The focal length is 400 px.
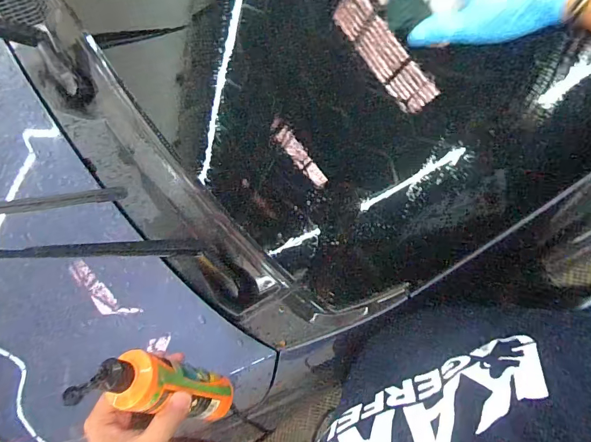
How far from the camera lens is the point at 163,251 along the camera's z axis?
0.639 m

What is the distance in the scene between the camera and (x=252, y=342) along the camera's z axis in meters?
0.622

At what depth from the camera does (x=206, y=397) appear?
0.417 m

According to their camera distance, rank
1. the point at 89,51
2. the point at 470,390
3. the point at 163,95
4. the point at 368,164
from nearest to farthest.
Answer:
the point at 470,390 < the point at 368,164 < the point at 89,51 < the point at 163,95

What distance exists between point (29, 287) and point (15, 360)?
0.241m

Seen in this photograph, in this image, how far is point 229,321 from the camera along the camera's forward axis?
2.047 ft

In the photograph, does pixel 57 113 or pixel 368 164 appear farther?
pixel 57 113

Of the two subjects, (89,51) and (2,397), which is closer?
(89,51)

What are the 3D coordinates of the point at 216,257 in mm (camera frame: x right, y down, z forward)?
(-127, 59, 645)

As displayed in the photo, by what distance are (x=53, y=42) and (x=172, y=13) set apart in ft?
3.892

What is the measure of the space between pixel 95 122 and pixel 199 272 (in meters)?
0.309

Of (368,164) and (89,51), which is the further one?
(89,51)

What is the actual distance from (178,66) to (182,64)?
0.135ft

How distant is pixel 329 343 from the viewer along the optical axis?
64.6cm

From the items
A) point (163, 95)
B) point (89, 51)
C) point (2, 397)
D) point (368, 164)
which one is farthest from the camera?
point (163, 95)

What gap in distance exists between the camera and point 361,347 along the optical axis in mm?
630

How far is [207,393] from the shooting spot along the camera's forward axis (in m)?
0.416

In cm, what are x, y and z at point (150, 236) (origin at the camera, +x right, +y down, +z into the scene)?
(-23.5, 2.5, 64.8)

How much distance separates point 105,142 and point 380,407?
0.574 m

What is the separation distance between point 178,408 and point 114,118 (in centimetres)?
49.8

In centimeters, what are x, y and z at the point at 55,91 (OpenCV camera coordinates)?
(-40.1, -21.6, 67.0)

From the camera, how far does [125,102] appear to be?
25.44 inches

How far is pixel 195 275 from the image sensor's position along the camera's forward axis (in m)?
0.639
